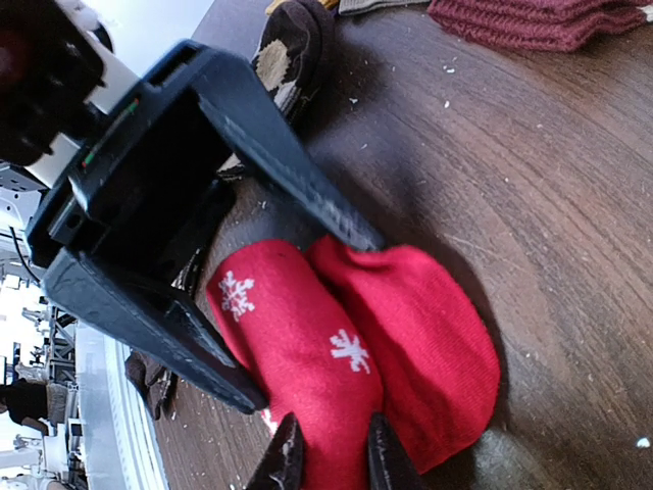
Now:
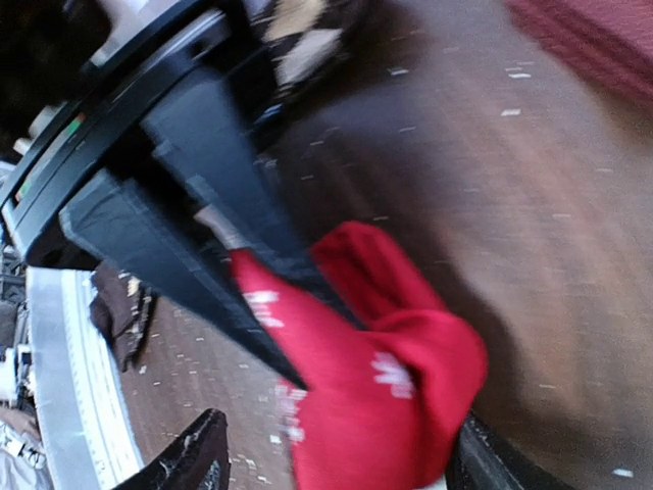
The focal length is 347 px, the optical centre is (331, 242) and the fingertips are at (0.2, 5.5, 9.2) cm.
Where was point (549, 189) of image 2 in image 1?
[493, 159]
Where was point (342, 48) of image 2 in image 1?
[300, 94]
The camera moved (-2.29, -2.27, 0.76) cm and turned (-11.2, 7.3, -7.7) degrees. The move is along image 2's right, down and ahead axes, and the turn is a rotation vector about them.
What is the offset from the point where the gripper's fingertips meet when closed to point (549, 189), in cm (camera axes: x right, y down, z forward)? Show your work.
In image 1: (493, 159)
Lens distortion: too large to triangulate
Estimated depth ≈ 8.8 cm
Right of the camera ≈ 6.5 cm
Down from the camera ≈ -1.6 cm
From the fingertips = (right, down, depth) - fingertips = (6.5, -1.6, 8.8) - (0.2, 5.5, 9.2) = (6.3, -7.1, -0.4) cm
Would closing now pinch that exact spot? no
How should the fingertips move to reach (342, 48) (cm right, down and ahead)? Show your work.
In image 1: (300, 94)
Lens distortion: large, but it has little effect on this depth
With the camera's turn undone = (300, 94) rotated by (11.2, -7.3, 7.7) degrees = (276, -5)
Shift in x = 276 - 342 = -66 px
Pixels from centre = 276 - 331 = -55 px
Depth = (focal length × move right - pixels from centre × move ahead) / shift = (347 × (-2.29) - (-55) × 0.76) / (-66) = (-794.63 - (-41.8)) / (-66) = -752.83 / (-66) = 11.4 cm
Right of the camera ≈ 0.4 cm
Down from the camera ≈ -7.1 cm
From the fingertips = (right, down, depth) - fingertips = (0.4, -7.1, 11.4) - (0.2, 5.5, 9.2) = (0.2, -12.6, 2.2) cm
Would closing now pinch that exact spot? no
